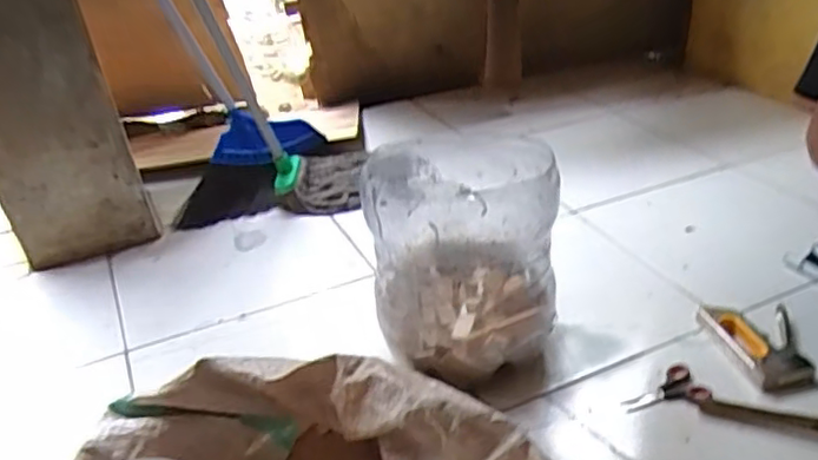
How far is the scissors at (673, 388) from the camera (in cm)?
92.9
